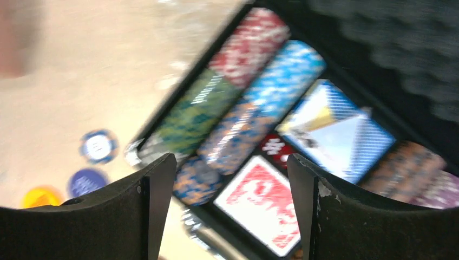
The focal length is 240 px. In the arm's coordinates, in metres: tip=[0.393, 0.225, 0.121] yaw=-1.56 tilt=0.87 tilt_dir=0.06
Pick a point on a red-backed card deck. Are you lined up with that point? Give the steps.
Red-backed card deck: pixel (255, 200)
Spot straight below the gripper: (236, 148)
Gap right in the image ≈ 0.018 m
Gap up in the image ≈ -0.055 m
Image right, in the arm's axes = (cos(yaw), sin(yaw)) = (cos(-1.56), sin(-1.56)) = (0.011, -1.000)
Image up, in the arm's axes = (-sin(yaw), cos(yaw)) = (1.000, 0.011)
Move = gap right * image right + gap up * image up = 0.018 * (0.011, -1.000) + (-0.055) * (1.000, 0.011) = (-0.055, -0.019) m
New position = tip + move = (0.393, 0.225) + (-0.055, -0.019) = (0.338, 0.206) m
Distance to move = sqrt((-0.055)^2 + (-0.019)^2) = 0.058 m
Lined up (within 0.02 m)? 0.058 >= 0.02, so no
